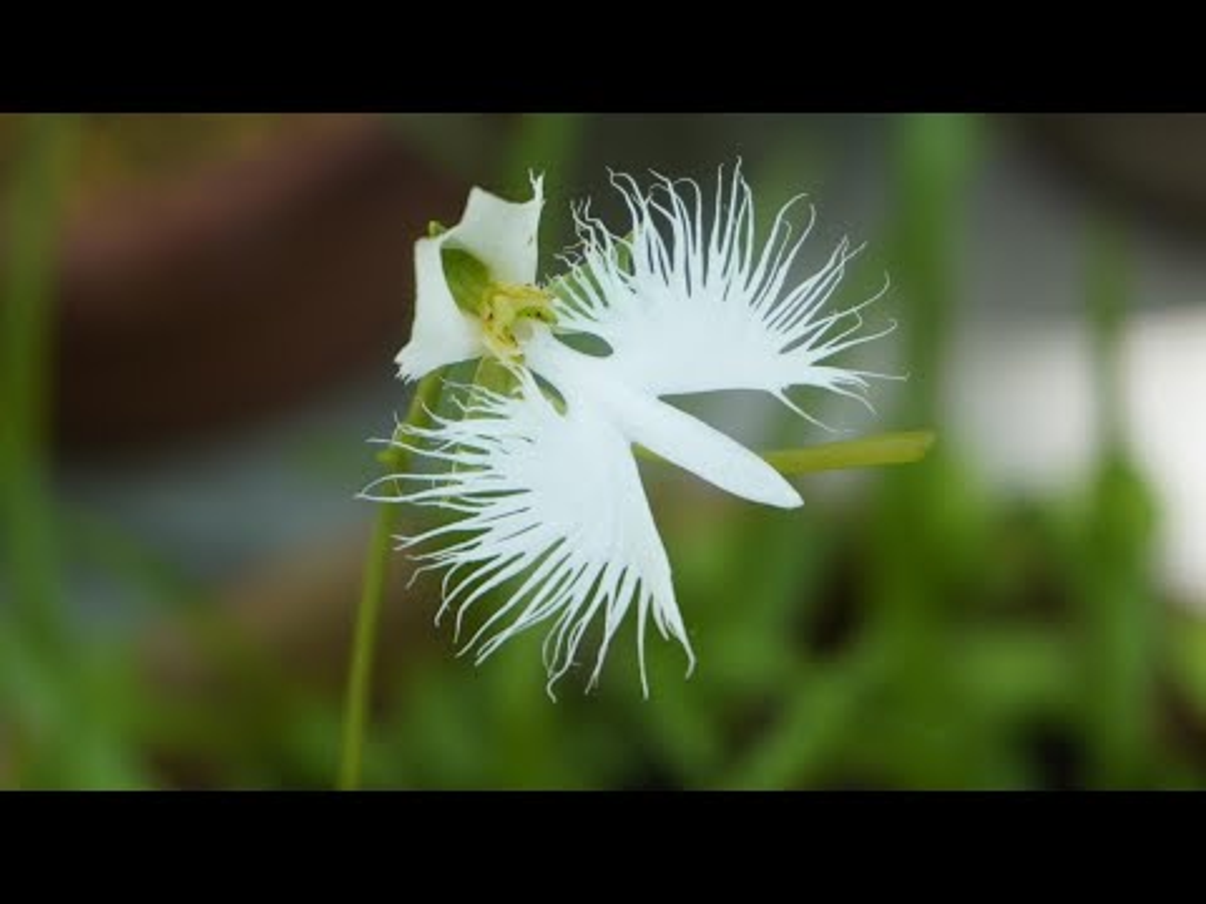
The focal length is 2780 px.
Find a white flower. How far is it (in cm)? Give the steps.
Pixel: (611, 403)
Endpoints: (456, 608), (747, 187)
Apparent size = sqrt((747 - 456)^2 + (608 - 187)^2) = 512 px
Physical size ≈ 3.3 cm
Distance = focal length * physical size / apparent size = 2780 * 3.3 / 512 = 17.9 cm
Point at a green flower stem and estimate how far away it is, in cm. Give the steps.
Pixel: (373, 601)
Endpoints: (337, 787), (423, 380)
Apparent size = sqrt((423 - 337)^2 + (787 - 380)^2) = 416 px
Physical size ≈ 2.6 cm
Distance = focal length * physical size / apparent size = 2780 * 2.6 / 416 = 17.4 cm
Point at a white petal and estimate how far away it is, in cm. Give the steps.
Pixel: (709, 297)
Endpoints: (581, 254), (875, 337)
Apparent size = sqrt((875 - 581)^2 + (337 - 254)^2) = 305 px
Physical size ≈ 2.0 cm
Distance = focal length * physical size / apparent size = 2780 * 2.0 / 305 = 18.2 cm
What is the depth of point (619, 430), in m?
0.175
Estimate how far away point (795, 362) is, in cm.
18.6
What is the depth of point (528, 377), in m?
0.178
